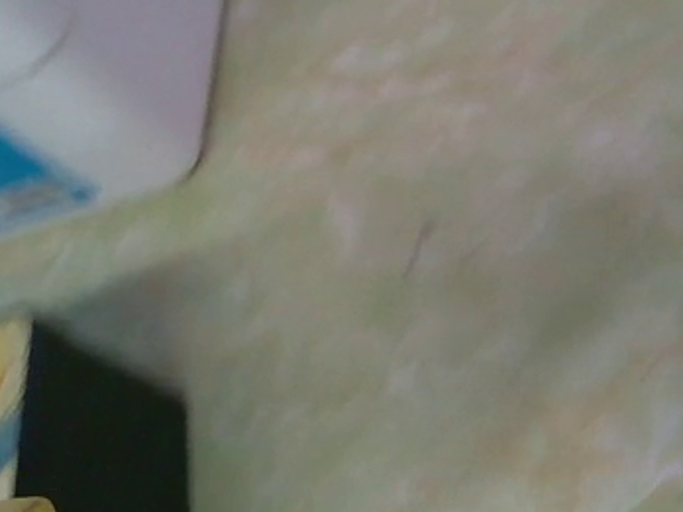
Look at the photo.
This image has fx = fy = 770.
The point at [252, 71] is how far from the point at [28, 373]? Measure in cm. approx 21.4 centimeters
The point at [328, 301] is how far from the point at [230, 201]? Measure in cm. approx 8.6 centimeters
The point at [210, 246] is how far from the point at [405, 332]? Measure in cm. approx 11.6 centimeters
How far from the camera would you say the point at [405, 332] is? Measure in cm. 29.6 centimeters or so.
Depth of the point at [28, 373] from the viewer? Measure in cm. I'd estimate 25.7 centimeters.
